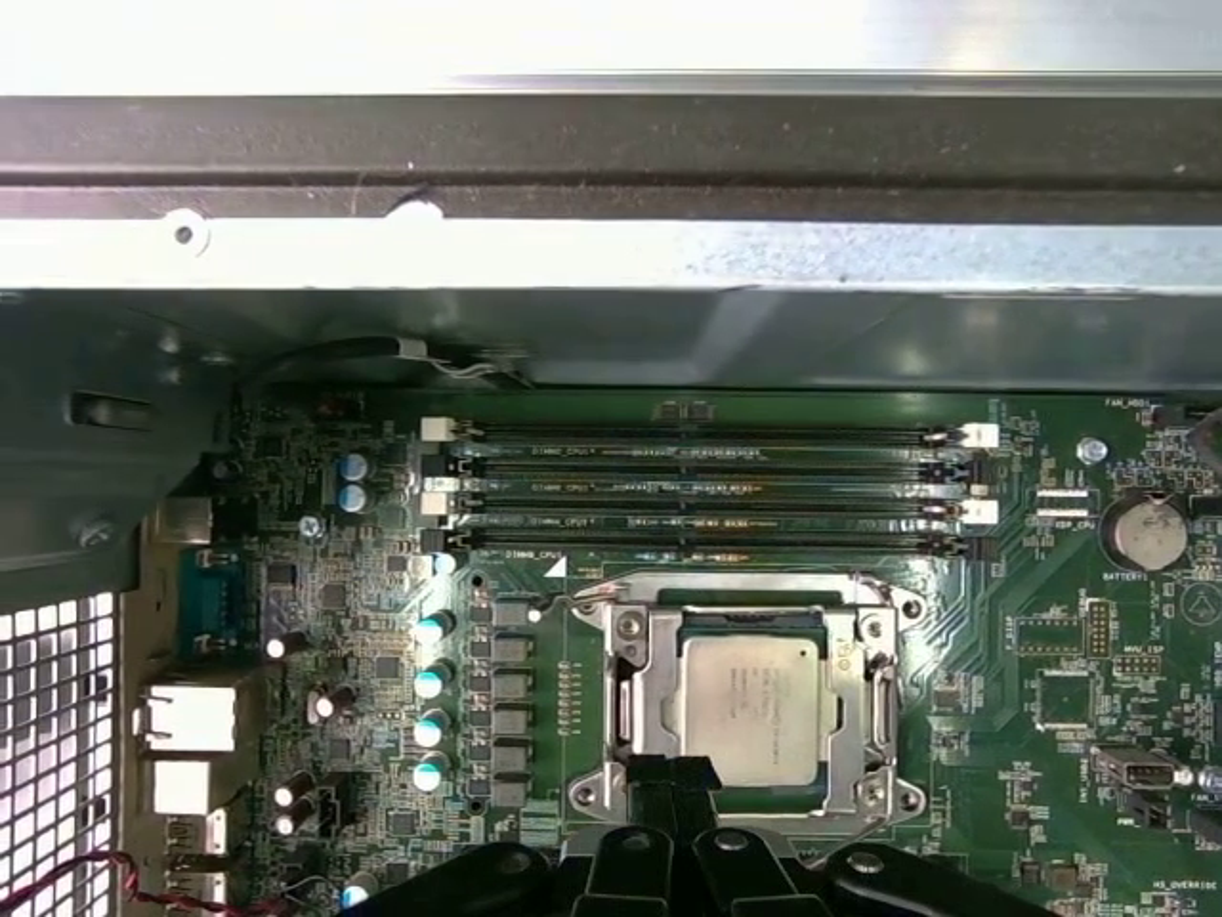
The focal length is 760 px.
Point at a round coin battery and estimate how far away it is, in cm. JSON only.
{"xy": [1146, 532], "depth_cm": 21.2}
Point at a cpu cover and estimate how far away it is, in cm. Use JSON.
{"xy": [638, 707], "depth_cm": 21.4}
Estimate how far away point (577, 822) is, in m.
0.220
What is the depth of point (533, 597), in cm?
22.1
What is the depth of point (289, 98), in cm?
7.2
